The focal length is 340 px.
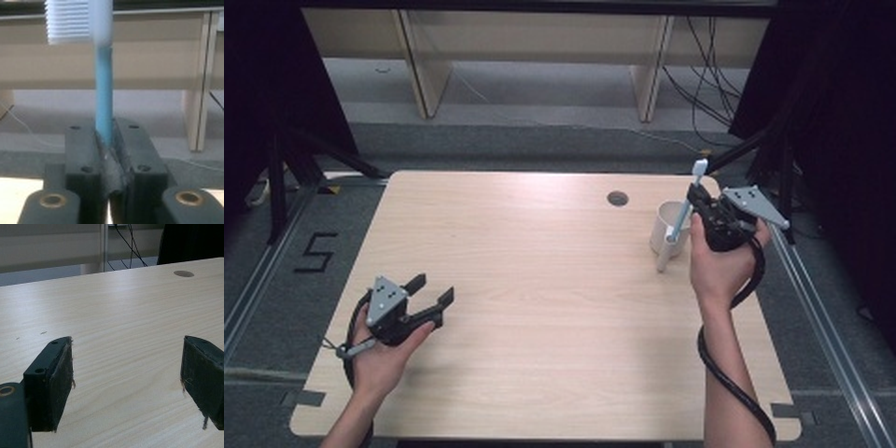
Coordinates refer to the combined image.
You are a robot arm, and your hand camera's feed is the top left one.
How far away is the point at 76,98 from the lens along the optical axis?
2211 mm

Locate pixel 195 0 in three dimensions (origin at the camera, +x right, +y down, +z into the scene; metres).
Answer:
(0.224, -0.305, 0.967)

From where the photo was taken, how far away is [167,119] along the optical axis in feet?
6.326

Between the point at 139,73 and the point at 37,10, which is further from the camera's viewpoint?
the point at 139,73

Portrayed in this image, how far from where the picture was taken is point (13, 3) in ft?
3.255

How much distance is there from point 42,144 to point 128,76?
1.877ft

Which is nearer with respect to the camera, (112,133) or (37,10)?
(112,133)

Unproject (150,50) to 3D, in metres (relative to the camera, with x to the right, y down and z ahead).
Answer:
(0.152, -0.253, 1.421)

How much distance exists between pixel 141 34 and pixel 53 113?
2.745 ft

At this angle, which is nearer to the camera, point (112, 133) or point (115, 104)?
point (112, 133)

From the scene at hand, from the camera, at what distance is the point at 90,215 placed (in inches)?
3.16

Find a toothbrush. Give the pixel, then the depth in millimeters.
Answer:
[101, 54], 96 millimeters

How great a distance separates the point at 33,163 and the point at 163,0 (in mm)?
940

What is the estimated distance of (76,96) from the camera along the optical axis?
222.7cm

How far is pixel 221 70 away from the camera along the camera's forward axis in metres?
1.420

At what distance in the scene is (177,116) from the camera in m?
1.952

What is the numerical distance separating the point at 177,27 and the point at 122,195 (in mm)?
1362

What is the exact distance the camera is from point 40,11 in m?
0.997
